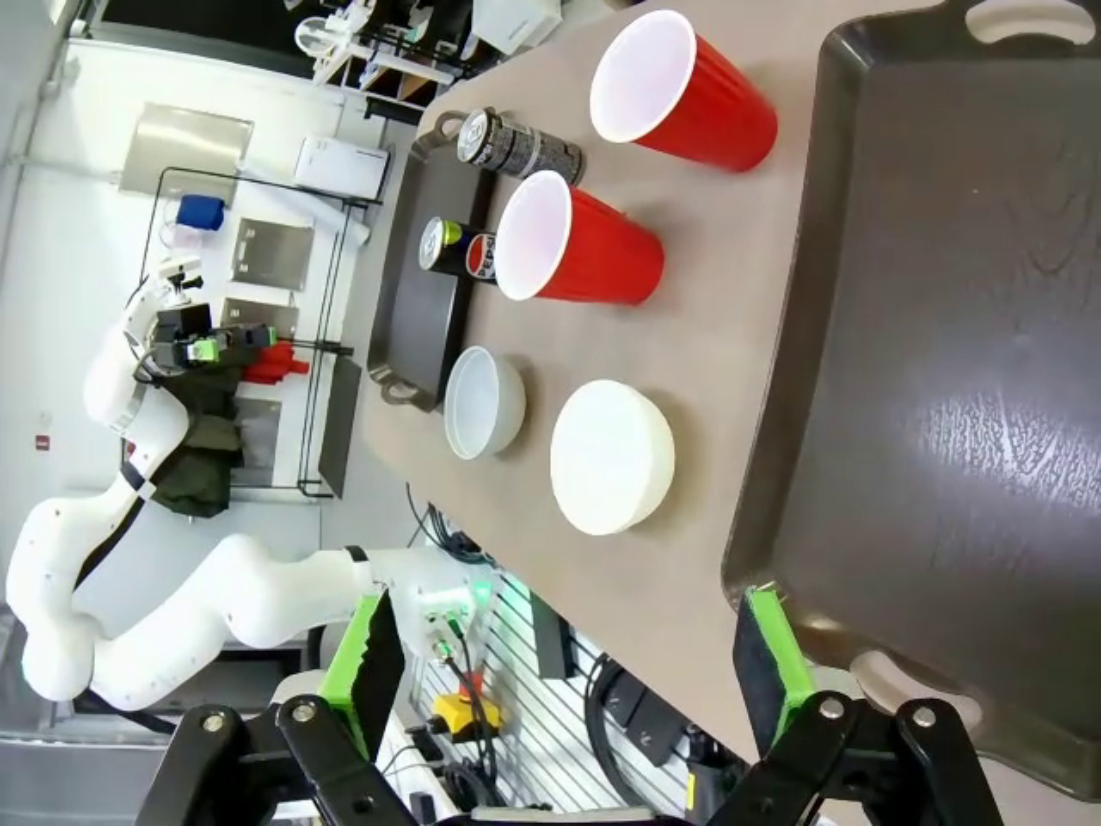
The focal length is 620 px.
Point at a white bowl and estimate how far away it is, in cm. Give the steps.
Pixel: (613, 455)
Edge pixels: (612, 381), (612, 532)
Size in pixels = 532 - 381 = 151 px
True size ≈ 10.7 cm
Depth = focal length × true size / size in pixels = 620 × 10.7 / 151 = 43.9 cm
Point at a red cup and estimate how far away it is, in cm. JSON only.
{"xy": [659, 61], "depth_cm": 37.5}
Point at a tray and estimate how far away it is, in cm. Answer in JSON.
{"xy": [919, 508], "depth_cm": 29.4}
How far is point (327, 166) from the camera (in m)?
3.595
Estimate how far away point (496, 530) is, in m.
0.649
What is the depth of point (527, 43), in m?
2.393
